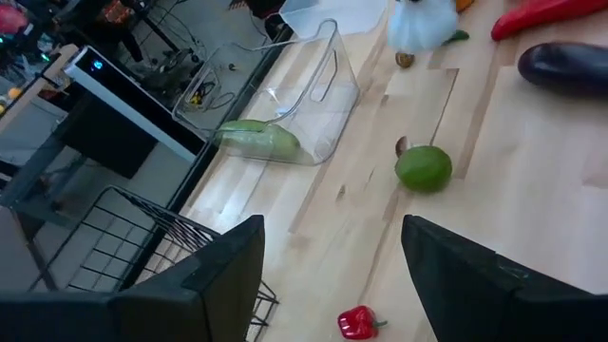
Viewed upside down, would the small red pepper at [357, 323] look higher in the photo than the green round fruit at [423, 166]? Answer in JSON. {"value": "yes"}
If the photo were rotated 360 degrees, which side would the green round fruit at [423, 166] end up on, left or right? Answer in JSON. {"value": "right"}
